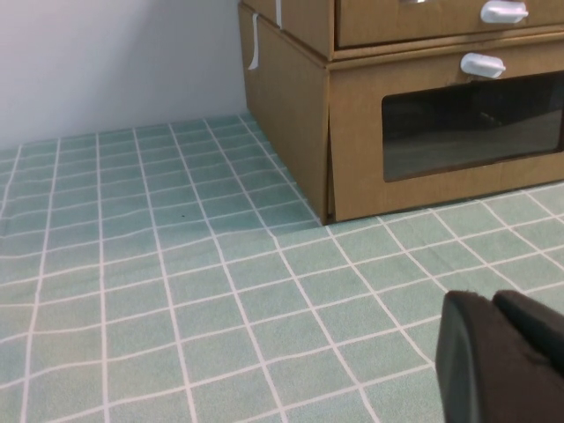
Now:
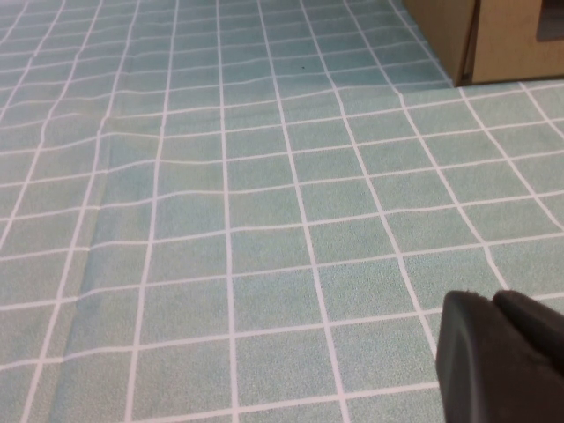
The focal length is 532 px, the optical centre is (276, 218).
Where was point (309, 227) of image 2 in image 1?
[192, 390]
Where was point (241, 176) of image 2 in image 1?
[121, 340]
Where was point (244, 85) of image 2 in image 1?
[125, 238]
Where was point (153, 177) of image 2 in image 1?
[26, 352]
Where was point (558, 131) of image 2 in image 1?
[414, 261]
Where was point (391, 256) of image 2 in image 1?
[274, 411]
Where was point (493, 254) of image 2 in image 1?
[368, 395]
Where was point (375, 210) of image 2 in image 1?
[257, 361]
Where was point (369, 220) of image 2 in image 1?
[251, 373]
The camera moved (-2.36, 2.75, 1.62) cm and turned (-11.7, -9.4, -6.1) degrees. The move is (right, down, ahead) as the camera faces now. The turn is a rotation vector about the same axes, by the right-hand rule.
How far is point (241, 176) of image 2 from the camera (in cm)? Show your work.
Same point in image 1: (121, 340)
Lens distortion: small
Without the rotation = (121, 340) rotated by (11.7, 9.4, 6.1) degrees = (209, 215)
Shift in y = 215 - 176 = 39 px
Pixels from centre = 215 - 218 = -3 px
Depth = (focal length · move down - pixels from centre · move ahead) / shift = (532 · 2.75 - (-3) · 1.62) / 39 = (1463 - (-4.86)) / 39 = 1467.86 / 39 = 37.6 cm
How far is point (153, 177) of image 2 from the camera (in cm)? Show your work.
Same point in image 1: (26, 352)
Lens distortion: small
Without the rotation = (26, 352) rotated by (11.7, 9.4, 6.1) degrees = (124, 216)
Shift in y = 216 - 177 = 39 px
Pixels from centre = 216 - 218 = -2 px
Depth = (focal length · move down - pixels from centre · move ahead) / shift = (532 · 2.75 - (-2) · 1.62) / 39 = (1463 - (-3.24)) / 39 = 1466.24 / 39 = 37.6 cm
